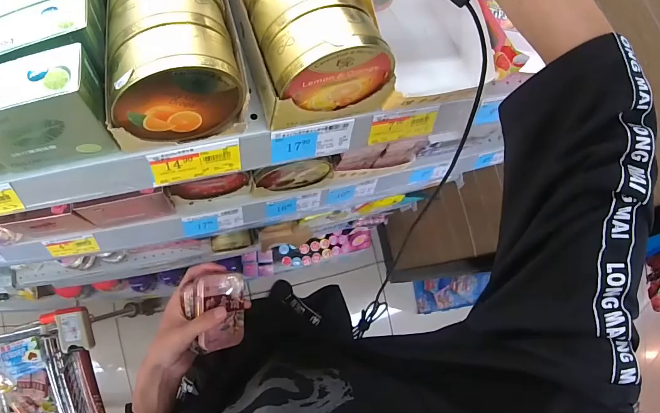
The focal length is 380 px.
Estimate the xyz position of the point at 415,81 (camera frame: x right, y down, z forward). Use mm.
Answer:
(89, -119, 360)

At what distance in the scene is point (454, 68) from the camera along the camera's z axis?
0.383 m

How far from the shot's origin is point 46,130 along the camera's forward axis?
0.206 meters

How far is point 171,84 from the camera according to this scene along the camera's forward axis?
0.222m

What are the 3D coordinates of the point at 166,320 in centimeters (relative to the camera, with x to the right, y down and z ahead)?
(-18.8, 14.2, 41.7)

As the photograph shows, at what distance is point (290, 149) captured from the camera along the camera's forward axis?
350 millimetres

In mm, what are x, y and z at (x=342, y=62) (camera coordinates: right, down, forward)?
(11, -99, 256)

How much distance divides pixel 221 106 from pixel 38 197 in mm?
199

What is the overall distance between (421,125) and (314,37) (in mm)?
187

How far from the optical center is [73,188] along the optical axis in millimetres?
294

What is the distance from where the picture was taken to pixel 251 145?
32.9 centimetres

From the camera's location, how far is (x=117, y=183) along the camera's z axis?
1.021ft

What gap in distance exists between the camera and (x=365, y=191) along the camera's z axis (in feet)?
1.930

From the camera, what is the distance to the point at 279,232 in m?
1.005
